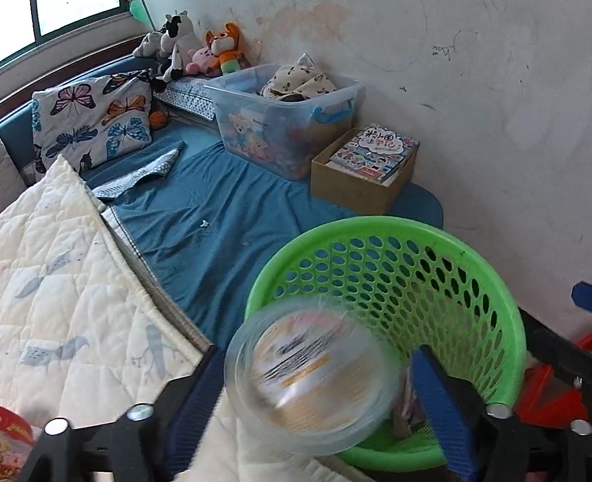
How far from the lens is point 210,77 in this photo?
1139mm

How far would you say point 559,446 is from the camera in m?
0.047

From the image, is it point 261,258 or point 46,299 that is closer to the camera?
point 46,299

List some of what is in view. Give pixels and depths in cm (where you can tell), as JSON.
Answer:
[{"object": "clear toy bin", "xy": [286, 125]}, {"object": "printed label", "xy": [312, 381], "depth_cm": 11.4}, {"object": "white quilt", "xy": [37, 278]}, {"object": "green perforated trash basket", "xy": [466, 278], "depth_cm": 32.7}]

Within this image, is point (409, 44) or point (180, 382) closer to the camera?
point (180, 382)

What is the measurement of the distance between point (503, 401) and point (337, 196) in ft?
2.106

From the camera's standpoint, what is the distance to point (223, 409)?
17.7cm

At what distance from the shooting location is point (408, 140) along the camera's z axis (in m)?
0.828

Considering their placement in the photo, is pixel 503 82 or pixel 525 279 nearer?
pixel 503 82

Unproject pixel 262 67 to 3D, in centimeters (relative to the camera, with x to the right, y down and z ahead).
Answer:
(-12.8, -62.8, 101.4)

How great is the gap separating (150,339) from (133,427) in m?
0.164

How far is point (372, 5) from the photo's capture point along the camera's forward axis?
2.207 feet

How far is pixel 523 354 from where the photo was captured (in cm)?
22.1

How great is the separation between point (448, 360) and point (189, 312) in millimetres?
486

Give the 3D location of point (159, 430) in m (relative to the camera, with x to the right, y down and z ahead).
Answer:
(-0.037, 0.048, 0.065)

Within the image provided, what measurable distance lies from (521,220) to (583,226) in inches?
7.30

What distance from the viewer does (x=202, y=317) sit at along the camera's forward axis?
59.5 centimetres

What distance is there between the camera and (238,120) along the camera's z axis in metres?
0.895
